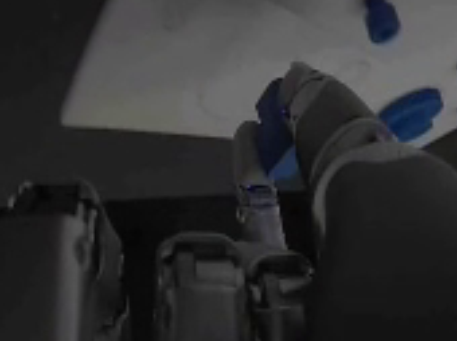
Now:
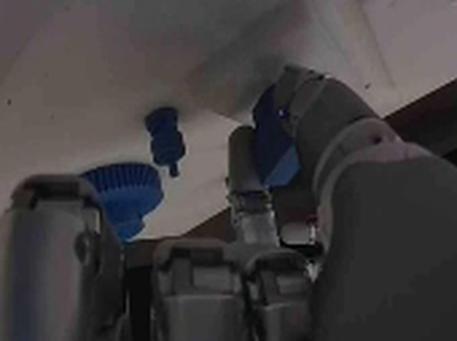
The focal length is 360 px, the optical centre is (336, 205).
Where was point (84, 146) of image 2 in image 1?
[426, 75]
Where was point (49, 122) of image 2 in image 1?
[427, 58]
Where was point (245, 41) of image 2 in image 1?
out of view
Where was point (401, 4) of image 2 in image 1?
out of view
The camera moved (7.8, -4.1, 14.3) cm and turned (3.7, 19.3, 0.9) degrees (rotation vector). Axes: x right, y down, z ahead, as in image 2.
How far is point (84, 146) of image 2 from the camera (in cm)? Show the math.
In image 1: (426, 75)
Lens distortion: too large to triangulate
Depth ≈ 12.4 cm
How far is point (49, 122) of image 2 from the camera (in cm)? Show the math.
In image 1: (427, 58)
Lens distortion: too large to triangulate
Depth ≈ 9.9 cm
